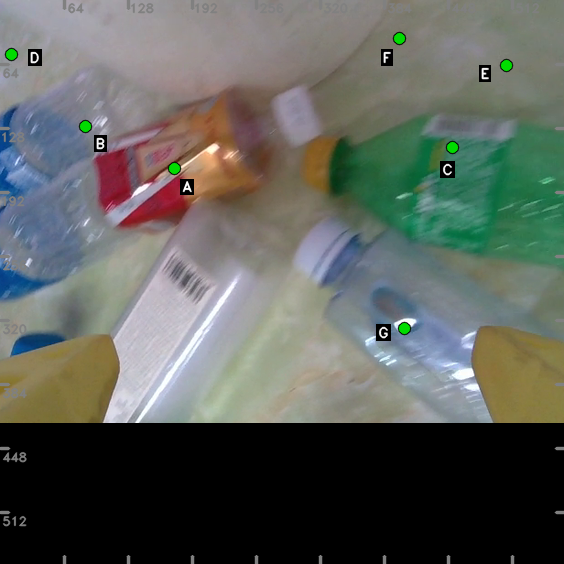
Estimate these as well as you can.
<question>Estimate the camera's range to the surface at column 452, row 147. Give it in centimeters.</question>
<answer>14.0</answer>
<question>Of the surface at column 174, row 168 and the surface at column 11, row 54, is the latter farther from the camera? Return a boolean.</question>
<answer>true</answer>
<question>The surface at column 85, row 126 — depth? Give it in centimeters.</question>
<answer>22.4</answer>
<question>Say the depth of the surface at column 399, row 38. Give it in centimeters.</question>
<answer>21.3</answer>
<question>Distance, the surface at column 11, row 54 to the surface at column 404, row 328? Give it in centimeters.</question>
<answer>43.1</answer>
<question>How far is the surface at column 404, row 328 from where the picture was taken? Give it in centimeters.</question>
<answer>14.3</answer>
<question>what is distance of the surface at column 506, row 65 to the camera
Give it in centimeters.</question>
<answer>18.9</answer>
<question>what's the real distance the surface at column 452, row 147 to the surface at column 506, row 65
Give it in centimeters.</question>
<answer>9.1</answer>
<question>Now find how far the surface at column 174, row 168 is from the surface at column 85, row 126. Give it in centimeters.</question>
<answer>8.2</answer>
